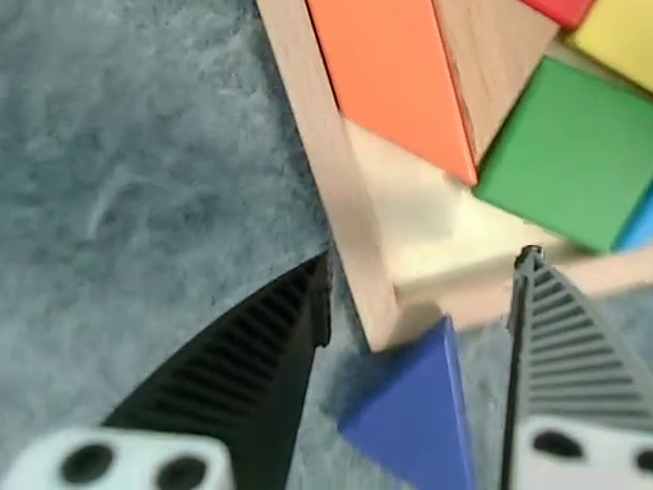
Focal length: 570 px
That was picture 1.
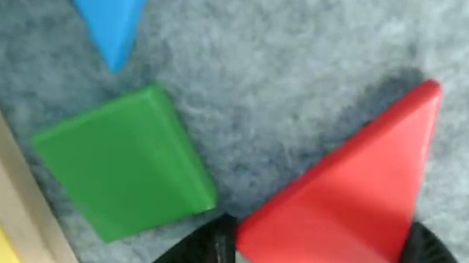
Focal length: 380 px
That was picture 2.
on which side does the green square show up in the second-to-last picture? right
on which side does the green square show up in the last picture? left
